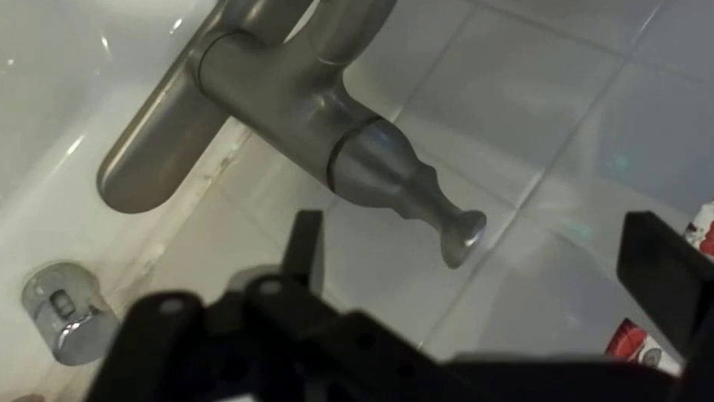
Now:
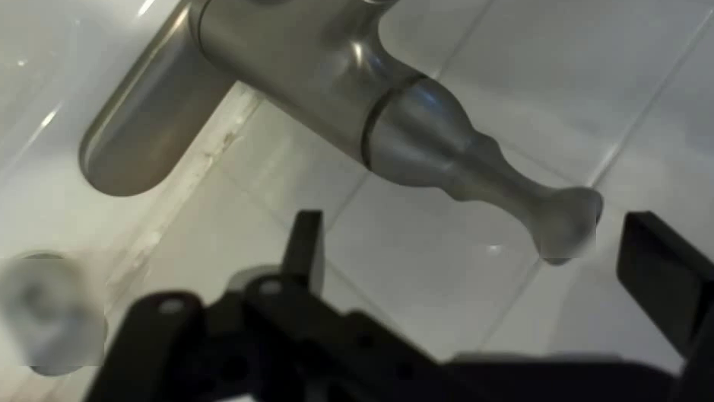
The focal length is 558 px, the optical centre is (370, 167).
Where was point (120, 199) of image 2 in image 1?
[131, 215]
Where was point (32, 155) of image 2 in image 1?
[57, 179]
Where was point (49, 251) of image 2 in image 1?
[69, 261]
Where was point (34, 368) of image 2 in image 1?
[57, 359]
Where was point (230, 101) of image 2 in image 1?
[226, 131]
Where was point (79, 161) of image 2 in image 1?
[97, 184]
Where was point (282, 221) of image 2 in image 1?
[270, 234]
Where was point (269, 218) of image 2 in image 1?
[259, 232]
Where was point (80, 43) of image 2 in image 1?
[99, 85]
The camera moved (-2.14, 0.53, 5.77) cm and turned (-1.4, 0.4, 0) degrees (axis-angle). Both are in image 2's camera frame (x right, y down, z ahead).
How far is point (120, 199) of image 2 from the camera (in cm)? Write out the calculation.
In image 1: (131, 215)
Lens distortion: small
Corrected for the turn = (131, 215) rotated by (1.4, -0.4, 0) degrees = (127, 201)
Disparity in x = 127 - 120 = 7 px, too small to triangulate
Depth ≈ 36.8 cm
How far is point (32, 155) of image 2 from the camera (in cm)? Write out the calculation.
In image 1: (57, 179)
Lens distortion: small
Corrected for the turn = (57, 179) rotated by (1.4, -0.4, 0) degrees = (52, 165)
Disparity in x = 52 - 32 = 20 px
Pixels from centre = 52 - 370 = -318 px
Depth = (focal length × move right - pixels from centre × move ahead) / disparity = (558 × (-2.14) - (-318) × 5.77) / 20 = (-1194.12 - (-1834.86)) / 20 = 640.74 / 20 = 32.0 cm
